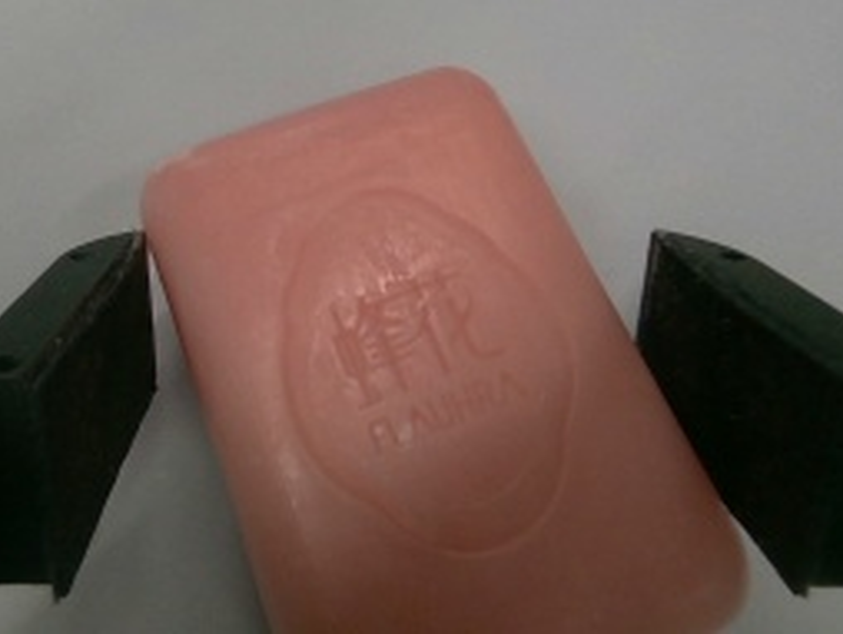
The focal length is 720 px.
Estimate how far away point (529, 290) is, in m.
0.085
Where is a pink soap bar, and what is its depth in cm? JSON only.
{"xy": [472, 492], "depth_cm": 7.7}
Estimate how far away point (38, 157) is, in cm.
12.5
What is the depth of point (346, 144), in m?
0.093
